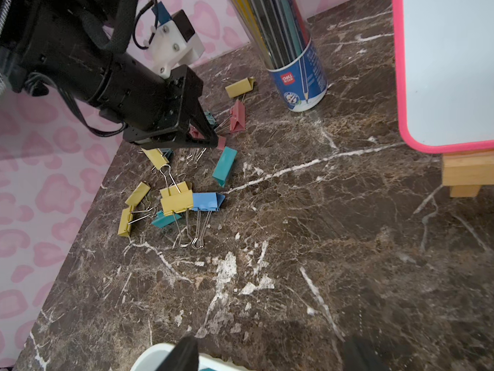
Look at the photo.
Sweeping a ruler's edge top-to-bottom across the picture, which object does it meet first, the pink binder clip seen at (238, 108) or the wooden easel? Answer: The pink binder clip
Suppose one were moved onto the camera's line of sight to the other, both keeping their distances. Which of the pink binder clip seen at (238, 108) or the wooden easel would do the blocking? Answer: The wooden easel
After rotating the image 360 degrees, does the pink binder clip seen at (238, 108) appear to the left of the wooden easel? Answer: Yes
Subtracting the camera distance of the blue binder clip seen at (221, 172) from that of the wooden easel, is the result negative or positive? Answer: Negative
Swiping the wooden easel toward the gripper: left or right, from the camera's view? Answer: Left
Seen from the wrist camera, if the gripper carried a box over to the blue binder clip seen at (221, 172), which way would the gripper move, right or left? Answer: Left
